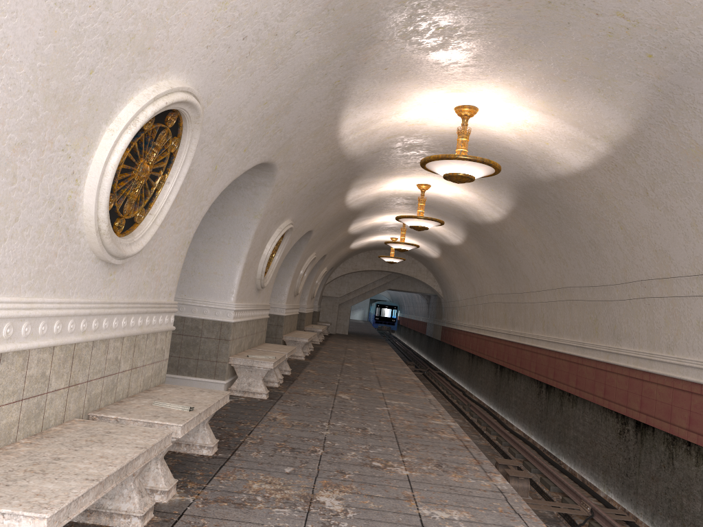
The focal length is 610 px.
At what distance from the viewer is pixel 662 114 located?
5.85 meters

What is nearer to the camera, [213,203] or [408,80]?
[408,80]

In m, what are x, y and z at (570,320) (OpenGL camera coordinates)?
(4.00, -1.05, -11.11)

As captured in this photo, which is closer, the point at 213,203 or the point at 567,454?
the point at 213,203

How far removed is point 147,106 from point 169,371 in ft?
17.6

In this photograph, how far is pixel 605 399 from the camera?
30.6 ft

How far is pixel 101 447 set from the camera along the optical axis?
313 centimetres

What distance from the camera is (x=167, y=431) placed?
3.62 meters

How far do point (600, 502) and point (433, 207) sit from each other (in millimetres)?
7830

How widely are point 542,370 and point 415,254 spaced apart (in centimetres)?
1293

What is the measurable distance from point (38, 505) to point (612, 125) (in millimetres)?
6376

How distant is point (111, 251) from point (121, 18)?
55.6 inches

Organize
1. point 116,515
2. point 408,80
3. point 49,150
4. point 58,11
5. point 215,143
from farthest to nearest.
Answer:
point 408,80, point 215,143, point 116,515, point 49,150, point 58,11

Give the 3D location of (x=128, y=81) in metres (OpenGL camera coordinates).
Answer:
(-1.19, 0.97, -3.25)

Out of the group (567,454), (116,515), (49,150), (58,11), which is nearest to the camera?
(58,11)

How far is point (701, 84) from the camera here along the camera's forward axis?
16.8ft

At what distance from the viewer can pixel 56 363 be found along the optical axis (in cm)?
339

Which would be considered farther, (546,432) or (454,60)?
(546,432)

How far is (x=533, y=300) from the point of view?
13.4m

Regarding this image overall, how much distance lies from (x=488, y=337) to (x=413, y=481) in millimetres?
13293

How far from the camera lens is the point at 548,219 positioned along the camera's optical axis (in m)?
10.4

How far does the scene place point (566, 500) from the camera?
8.42 metres

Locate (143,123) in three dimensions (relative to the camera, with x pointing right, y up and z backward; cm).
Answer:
(-117, 78, -342)
